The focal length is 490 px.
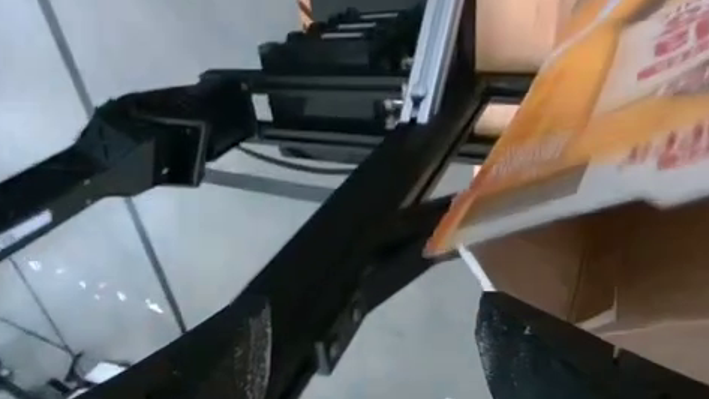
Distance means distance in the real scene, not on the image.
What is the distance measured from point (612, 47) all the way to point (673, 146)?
12.2cm

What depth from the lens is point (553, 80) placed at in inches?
8.64

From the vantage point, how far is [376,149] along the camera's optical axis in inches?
11.29

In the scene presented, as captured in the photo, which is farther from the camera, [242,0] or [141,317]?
[141,317]

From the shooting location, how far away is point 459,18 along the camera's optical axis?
0.346 m

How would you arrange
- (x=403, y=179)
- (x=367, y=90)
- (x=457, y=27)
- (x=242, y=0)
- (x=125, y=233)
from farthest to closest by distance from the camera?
(x=125, y=233), (x=242, y=0), (x=367, y=90), (x=457, y=27), (x=403, y=179)

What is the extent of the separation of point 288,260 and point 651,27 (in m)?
0.169

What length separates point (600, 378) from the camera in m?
0.067

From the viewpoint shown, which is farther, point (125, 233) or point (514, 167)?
point (125, 233)

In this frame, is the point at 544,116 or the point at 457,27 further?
the point at 457,27

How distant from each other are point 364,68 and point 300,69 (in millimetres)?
67

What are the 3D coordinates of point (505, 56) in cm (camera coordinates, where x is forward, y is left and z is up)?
(38.1, -11.5, 10.9)

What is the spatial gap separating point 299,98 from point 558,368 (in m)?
0.422

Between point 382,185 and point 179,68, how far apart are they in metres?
1.724

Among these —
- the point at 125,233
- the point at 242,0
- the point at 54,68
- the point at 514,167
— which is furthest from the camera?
the point at 125,233

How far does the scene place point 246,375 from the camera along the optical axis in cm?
8.2

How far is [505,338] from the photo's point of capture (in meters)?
0.093

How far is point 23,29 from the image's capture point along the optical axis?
2052 mm

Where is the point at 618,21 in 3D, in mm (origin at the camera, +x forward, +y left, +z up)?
(237, -124, 83)

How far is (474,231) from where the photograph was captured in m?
0.125

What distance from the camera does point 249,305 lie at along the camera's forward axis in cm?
9.4

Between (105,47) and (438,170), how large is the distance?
1.995 metres

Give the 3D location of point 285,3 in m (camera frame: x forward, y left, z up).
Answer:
(1.447, 0.205, 0.575)
